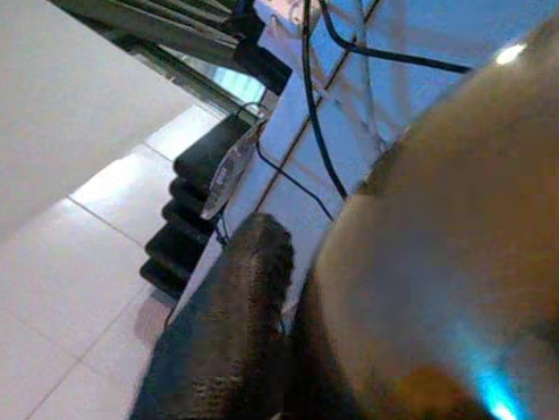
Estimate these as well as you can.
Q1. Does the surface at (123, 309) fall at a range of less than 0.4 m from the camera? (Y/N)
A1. N

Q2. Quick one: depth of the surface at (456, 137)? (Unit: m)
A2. 0.071 m or so.

